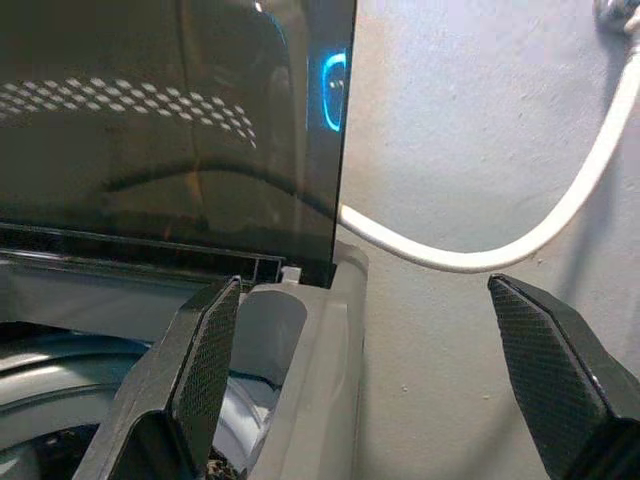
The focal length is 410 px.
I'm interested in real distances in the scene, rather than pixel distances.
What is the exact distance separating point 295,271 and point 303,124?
120mm

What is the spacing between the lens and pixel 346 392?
0.716 ft

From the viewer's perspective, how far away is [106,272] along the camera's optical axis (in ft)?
1.163

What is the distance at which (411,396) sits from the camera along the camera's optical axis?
1.810 feet

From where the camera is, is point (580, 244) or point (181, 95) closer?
point (181, 95)

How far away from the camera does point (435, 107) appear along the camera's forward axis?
17.87 inches

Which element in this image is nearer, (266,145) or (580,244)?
(266,145)

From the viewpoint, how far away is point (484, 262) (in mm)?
323

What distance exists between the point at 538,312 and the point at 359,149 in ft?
1.331

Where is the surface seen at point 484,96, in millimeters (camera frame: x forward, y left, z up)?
(444, -181, 154)

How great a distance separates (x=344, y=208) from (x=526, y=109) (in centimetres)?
25.9

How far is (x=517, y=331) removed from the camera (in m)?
0.097

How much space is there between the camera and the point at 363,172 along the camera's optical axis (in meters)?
0.481

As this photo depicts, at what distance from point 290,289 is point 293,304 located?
0.016m

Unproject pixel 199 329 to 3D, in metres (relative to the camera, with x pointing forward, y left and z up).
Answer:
(0.082, 0.025, -0.019)

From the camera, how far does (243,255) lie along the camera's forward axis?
0.343 meters

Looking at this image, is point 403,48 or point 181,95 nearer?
point 181,95

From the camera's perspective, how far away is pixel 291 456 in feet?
0.546

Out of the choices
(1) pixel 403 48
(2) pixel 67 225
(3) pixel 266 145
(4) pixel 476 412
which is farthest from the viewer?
(4) pixel 476 412

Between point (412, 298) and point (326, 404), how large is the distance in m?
0.331

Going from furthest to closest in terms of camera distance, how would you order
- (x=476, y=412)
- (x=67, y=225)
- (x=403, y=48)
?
1. (x=476, y=412)
2. (x=403, y=48)
3. (x=67, y=225)

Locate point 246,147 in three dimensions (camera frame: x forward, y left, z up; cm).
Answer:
(33.7, 6.2, 7.4)

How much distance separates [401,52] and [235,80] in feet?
0.704
